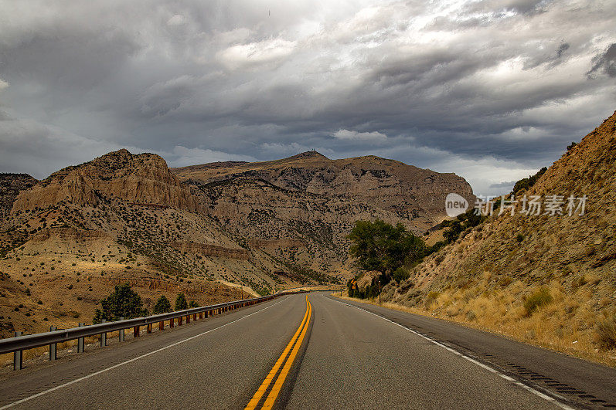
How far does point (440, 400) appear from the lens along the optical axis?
5.51 meters

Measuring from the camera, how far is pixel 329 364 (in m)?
8.12

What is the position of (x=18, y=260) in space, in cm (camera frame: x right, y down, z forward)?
(-4396, 847, 6096)

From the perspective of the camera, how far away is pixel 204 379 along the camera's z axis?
7045mm

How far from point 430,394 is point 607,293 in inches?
397

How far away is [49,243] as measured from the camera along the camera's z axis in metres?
67.8

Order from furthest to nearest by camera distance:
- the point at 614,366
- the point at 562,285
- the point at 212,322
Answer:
the point at 212,322 > the point at 562,285 > the point at 614,366

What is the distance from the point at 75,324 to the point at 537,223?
39567 millimetres

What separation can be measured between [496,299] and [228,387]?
15.9 meters

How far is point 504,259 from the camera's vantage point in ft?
76.2

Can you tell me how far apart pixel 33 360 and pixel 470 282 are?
870 inches

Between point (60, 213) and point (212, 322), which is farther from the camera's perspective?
point (60, 213)

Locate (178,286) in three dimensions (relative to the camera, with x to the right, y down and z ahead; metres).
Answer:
(-19.49, 12.19, 60.20)

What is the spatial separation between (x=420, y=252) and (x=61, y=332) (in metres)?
48.0

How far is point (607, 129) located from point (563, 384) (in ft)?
78.5

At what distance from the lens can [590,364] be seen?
822 centimetres

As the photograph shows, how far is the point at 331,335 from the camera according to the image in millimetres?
13172

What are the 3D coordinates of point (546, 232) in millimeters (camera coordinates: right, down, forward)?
(12763, 1449, 21450)

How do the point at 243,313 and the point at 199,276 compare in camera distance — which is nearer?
the point at 243,313

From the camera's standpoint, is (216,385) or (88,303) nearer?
(216,385)

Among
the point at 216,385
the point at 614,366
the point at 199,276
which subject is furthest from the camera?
the point at 199,276

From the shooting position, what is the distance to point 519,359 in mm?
8621

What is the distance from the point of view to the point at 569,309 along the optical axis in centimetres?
1305
